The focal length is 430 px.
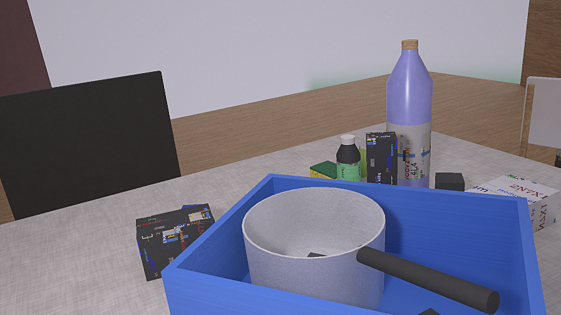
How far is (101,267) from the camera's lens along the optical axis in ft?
2.44

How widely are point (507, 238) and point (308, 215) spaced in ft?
0.97

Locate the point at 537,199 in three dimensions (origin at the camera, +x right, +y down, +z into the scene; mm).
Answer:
(422, 69, 700)

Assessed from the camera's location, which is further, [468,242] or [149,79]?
[149,79]

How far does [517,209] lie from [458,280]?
22.3 centimetres

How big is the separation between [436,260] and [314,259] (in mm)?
263

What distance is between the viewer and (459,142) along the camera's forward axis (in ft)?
3.76

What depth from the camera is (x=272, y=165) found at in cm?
111.8

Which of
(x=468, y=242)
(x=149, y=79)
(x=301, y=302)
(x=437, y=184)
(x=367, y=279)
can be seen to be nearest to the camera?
(x=301, y=302)

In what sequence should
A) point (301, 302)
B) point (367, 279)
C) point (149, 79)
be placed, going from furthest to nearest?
point (149, 79) > point (367, 279) > point (301, 302)

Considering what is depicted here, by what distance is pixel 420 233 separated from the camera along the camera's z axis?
667 mm

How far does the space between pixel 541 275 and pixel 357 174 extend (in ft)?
1.24

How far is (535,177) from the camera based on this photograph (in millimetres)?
912

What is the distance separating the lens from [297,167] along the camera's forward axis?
109.0 cm

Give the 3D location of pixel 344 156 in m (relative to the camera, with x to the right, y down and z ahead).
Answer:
(0.131, -0.002, 0.882)

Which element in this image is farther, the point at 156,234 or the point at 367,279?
the point at 156,234

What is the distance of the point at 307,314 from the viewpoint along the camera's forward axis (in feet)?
1.43

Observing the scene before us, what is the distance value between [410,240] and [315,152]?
0.53 m

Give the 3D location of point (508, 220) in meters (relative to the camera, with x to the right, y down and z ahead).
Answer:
(0.322, 0.089, 0.604)

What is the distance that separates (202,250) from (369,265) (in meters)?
0.22

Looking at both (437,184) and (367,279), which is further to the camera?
(437,184)

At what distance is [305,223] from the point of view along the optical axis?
713 millimetres

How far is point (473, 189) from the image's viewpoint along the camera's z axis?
0.76m
